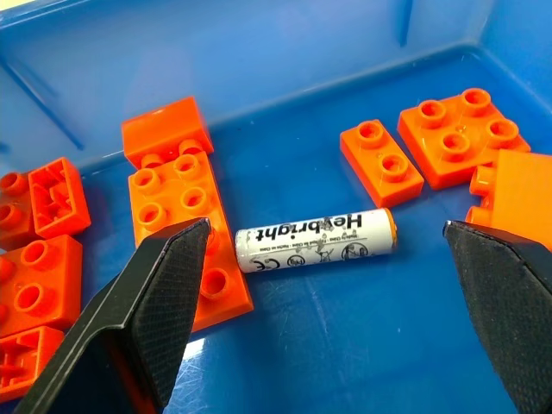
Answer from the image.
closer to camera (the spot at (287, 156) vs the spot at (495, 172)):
The spot at (495, 172)
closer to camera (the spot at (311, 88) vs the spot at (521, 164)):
The spot at (521, 164)
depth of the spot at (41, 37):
11 cm
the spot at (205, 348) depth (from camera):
11 cm
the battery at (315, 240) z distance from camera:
11 cm
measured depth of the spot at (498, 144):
12 cm
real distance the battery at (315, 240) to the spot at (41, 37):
12 cm
